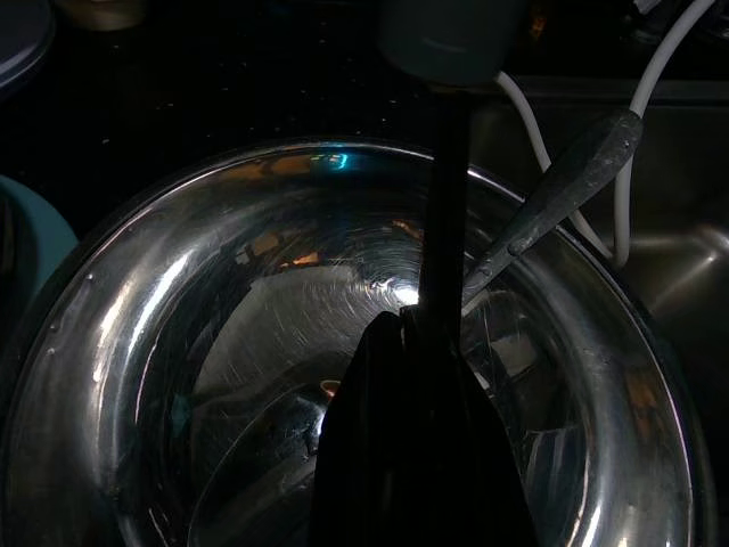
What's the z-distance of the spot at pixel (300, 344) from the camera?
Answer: 14.5 centimetres
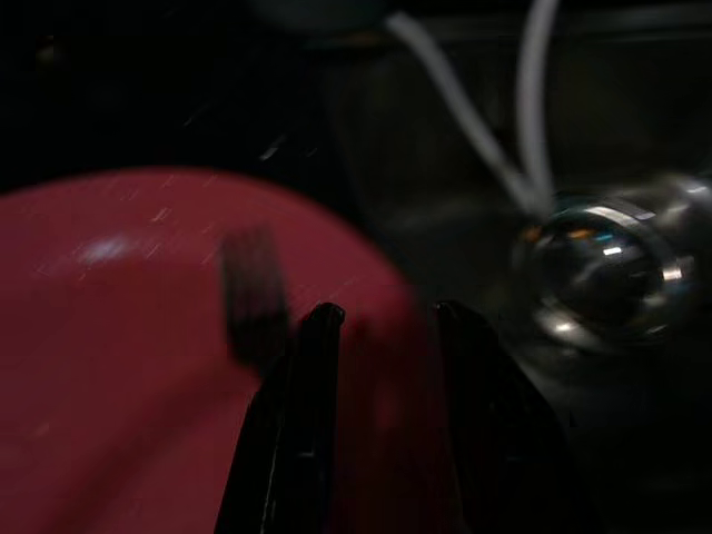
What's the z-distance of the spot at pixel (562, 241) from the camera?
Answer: 49.4 centimetres
